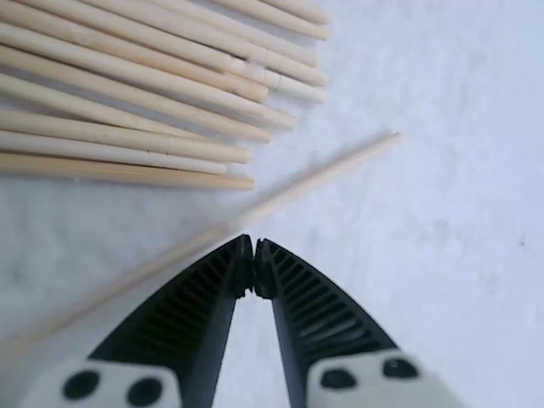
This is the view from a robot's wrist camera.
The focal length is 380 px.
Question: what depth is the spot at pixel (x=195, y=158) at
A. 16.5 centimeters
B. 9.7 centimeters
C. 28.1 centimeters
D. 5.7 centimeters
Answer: A. 16.5 centimeters

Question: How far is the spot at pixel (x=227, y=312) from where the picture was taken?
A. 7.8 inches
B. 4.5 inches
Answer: B. 4.5 inches

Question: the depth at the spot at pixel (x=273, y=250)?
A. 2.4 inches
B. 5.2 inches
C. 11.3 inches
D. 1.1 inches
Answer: B. 5.2 inches

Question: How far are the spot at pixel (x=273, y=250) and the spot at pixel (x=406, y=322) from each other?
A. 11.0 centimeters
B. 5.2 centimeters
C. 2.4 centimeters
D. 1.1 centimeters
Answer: A. 11.0 centimeters

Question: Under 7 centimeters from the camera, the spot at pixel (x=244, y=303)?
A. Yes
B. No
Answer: B. No

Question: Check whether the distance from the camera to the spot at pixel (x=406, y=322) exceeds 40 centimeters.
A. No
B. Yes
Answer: A. No

